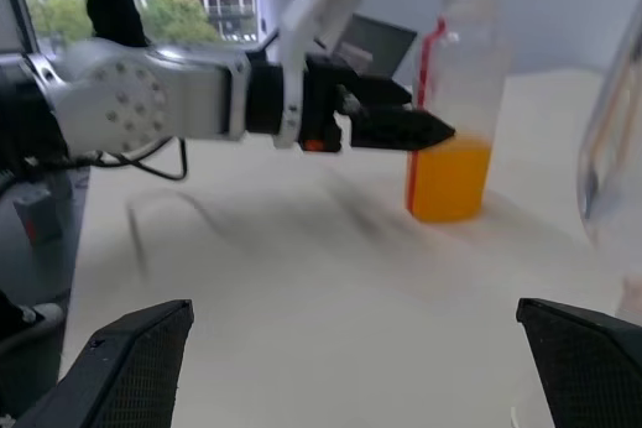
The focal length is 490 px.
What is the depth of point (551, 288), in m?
0.310
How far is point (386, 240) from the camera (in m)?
0.368
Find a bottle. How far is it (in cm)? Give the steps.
Pixel: (463, 63)
Edge pixels: (415, 98), (498, 114)
Apparent span = sqrt((498 - 415)**2 + (114 - 98)**2) = 85 px
True span ~ 6.5 cm
Depth = focal length * true span / apparent span = 490 * 6.5 / 85 = 37.5 cm
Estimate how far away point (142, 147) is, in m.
0.336
